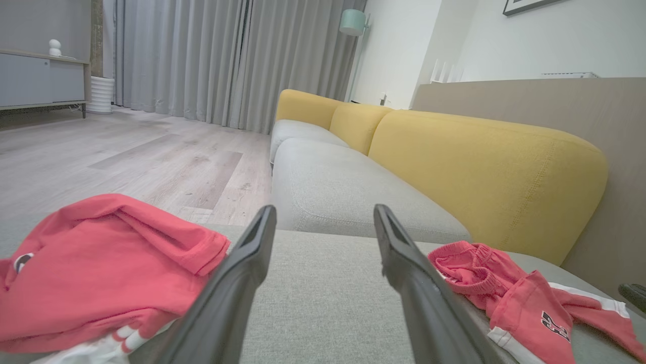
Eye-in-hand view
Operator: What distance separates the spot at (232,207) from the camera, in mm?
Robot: 1229 millimetres
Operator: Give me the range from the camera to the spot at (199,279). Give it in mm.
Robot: 208 millimetres
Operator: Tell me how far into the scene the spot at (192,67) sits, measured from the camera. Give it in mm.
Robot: 3061 millimetres
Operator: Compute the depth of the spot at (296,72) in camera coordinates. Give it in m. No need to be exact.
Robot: 3.30 metres
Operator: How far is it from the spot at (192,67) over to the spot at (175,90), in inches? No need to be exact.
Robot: 14 inches
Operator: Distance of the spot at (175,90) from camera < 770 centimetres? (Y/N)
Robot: Y
